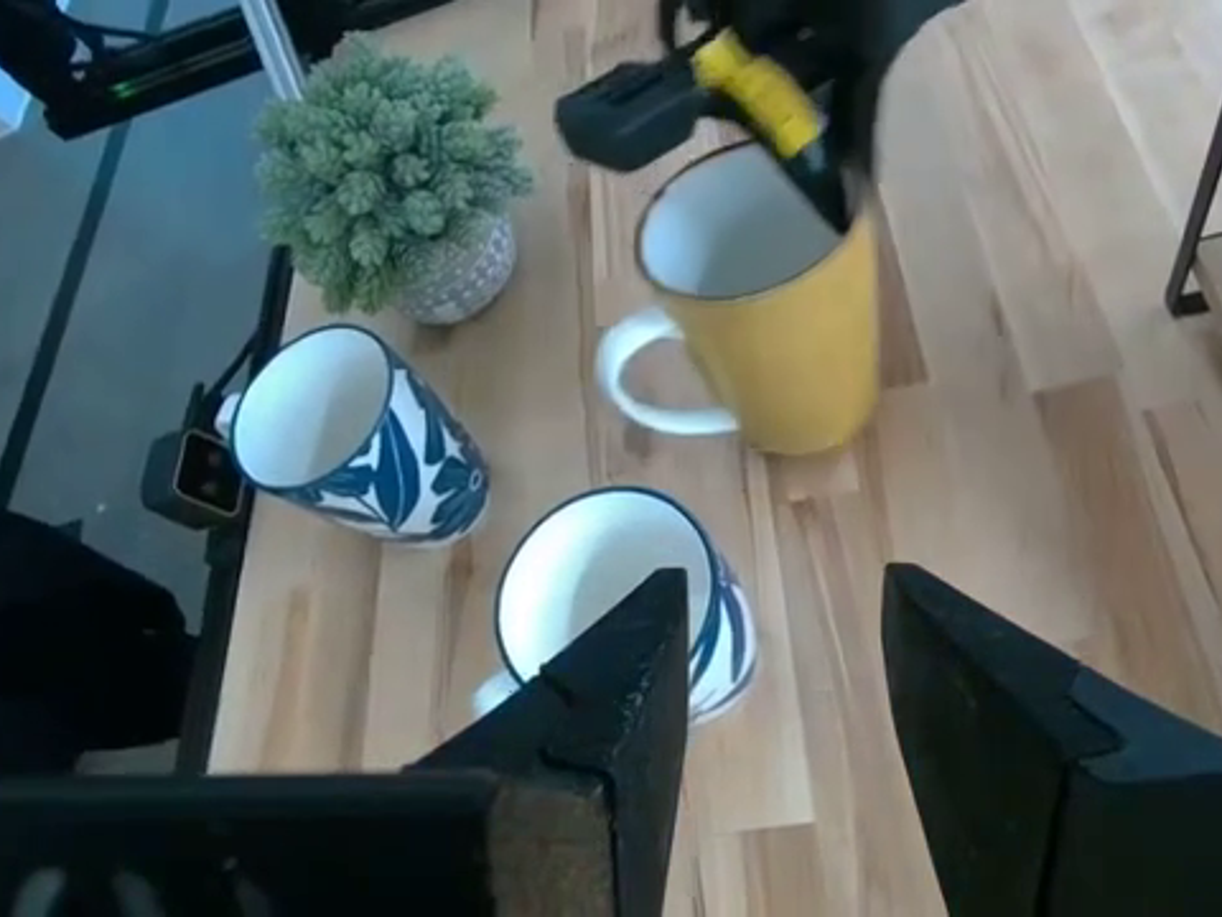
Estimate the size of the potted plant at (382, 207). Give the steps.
Actual size ≈ 13.3 cm
Edge pixels: (361, 309), (413, 63)
Apparent size = sqrt((413 - 361)^2 + (309 - 63)^2) = 251 px
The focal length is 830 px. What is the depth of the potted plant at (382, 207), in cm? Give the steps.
Depth = focal length * actual size / apparent size = 830 * 13.3 / 251 = 44.0 cm
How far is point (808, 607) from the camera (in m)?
0.381
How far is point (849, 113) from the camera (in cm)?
31.0
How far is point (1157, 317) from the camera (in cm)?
39.5
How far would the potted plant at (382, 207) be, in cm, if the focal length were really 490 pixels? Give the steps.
Depth = focal length * actual size / apparent size = 490 * 13.3 / 251 = 26.0 cm
